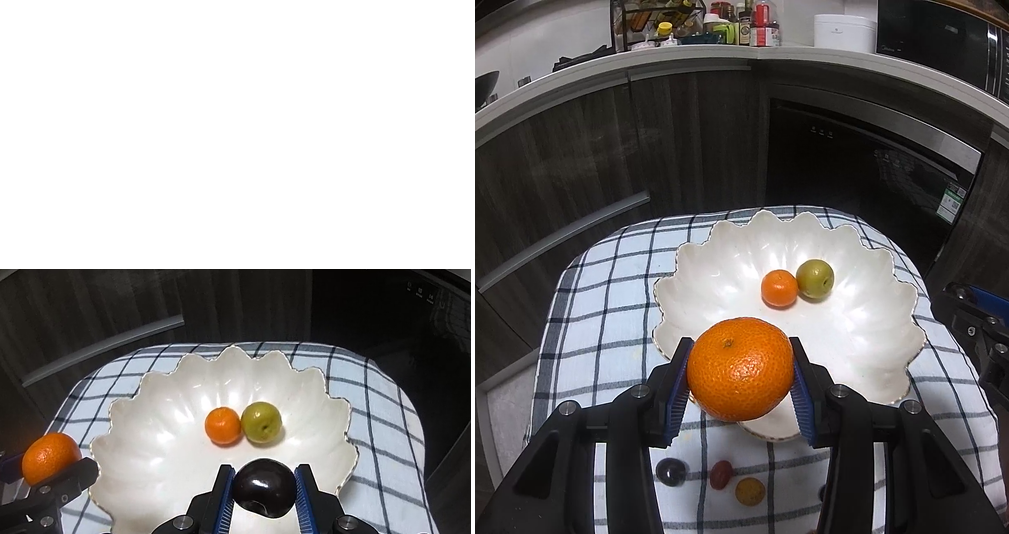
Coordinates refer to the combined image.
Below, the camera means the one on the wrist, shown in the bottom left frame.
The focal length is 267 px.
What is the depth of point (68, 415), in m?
0.371
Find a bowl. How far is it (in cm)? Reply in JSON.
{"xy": [157, 448], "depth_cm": 31.4}
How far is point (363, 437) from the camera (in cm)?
31.5
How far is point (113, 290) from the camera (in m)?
0.577
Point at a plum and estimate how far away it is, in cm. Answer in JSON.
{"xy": [264, 487], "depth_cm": 10.6}
